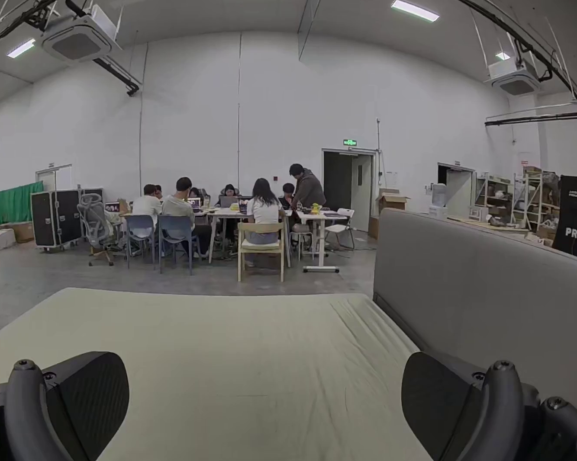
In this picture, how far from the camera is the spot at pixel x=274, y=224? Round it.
2.8 m.
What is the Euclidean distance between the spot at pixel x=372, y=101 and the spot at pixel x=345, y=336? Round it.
6.7 m.
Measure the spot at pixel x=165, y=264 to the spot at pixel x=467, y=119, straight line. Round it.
9.6 m.
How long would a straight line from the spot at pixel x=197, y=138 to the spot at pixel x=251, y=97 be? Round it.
1.7 m.
